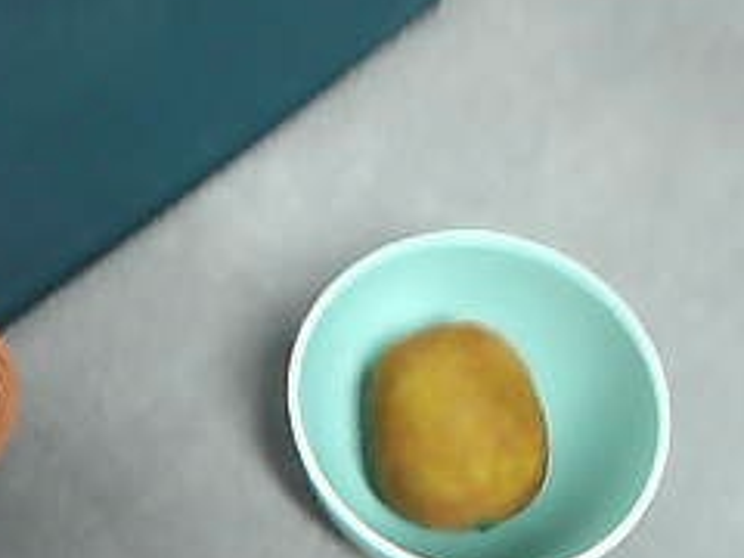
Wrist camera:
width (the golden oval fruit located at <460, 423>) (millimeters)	57
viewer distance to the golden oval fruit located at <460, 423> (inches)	17.5
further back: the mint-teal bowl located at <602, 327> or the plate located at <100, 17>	plate
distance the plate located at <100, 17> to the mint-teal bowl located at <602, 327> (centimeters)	23.6
